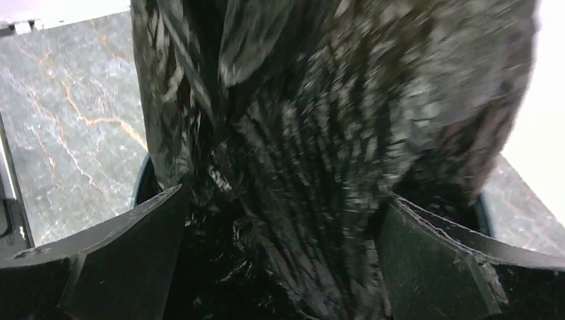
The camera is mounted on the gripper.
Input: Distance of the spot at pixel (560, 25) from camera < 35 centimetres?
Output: nope
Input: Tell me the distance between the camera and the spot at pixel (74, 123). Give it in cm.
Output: 46.4
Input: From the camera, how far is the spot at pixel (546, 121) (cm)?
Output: 51.8
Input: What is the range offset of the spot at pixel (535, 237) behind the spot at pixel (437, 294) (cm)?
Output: 42.5
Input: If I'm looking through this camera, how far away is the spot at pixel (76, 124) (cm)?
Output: 46.4
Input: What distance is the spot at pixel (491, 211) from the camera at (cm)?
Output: 51.6
